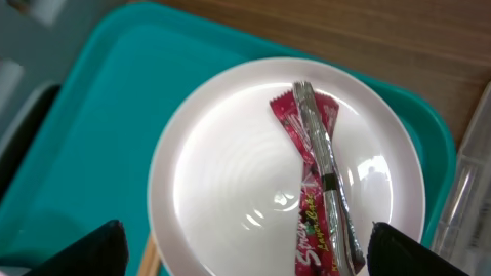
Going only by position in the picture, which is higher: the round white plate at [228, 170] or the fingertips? The round white plate at [228, 170].
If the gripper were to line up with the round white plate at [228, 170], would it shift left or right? Left.
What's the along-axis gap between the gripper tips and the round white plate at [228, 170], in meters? 0.140 meters.
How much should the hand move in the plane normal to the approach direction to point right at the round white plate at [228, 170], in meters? 0.015 meters to the left, 0.070 meters down.
